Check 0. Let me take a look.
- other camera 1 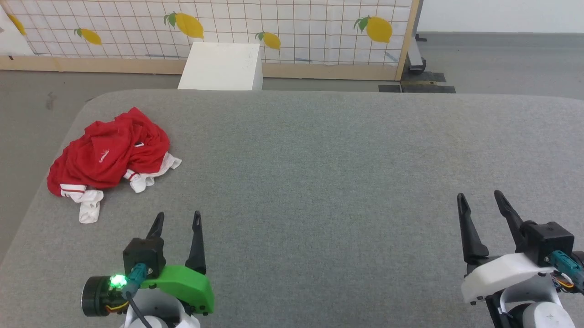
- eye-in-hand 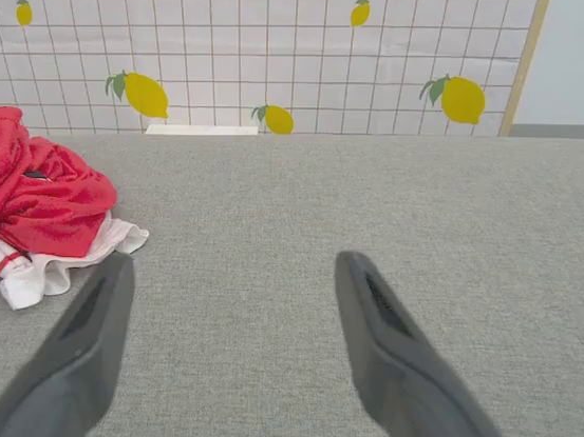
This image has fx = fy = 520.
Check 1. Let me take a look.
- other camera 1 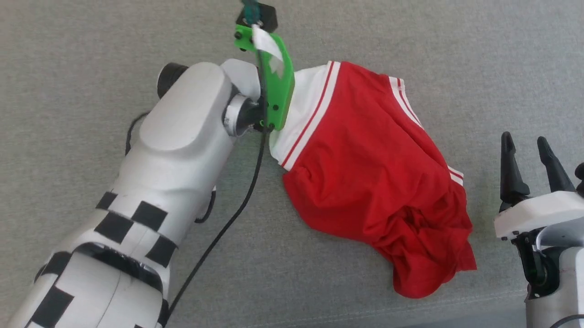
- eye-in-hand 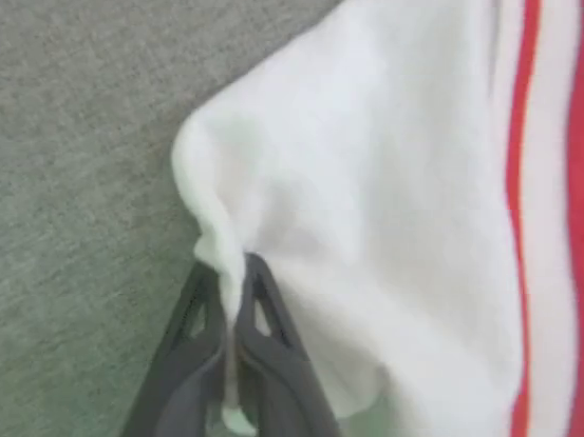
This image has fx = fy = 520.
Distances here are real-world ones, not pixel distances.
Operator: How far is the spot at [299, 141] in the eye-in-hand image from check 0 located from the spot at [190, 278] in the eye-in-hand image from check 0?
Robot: approx. 21.6 cm
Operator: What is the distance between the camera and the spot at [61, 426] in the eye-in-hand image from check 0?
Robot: approx. 6.6 cm
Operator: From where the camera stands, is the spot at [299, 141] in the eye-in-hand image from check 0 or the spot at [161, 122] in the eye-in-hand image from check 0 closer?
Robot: the spot at [299, 141] in the eye-in-hand image from check 0
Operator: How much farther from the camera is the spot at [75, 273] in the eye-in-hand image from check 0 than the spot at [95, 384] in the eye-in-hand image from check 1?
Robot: 20.3 cm
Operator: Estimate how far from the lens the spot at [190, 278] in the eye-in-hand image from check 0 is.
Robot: approx. 30.0 cm
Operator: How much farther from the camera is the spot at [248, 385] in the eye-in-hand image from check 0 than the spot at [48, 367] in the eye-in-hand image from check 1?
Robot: 15.2 cm
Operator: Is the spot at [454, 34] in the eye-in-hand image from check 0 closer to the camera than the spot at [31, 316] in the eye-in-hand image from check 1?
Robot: no
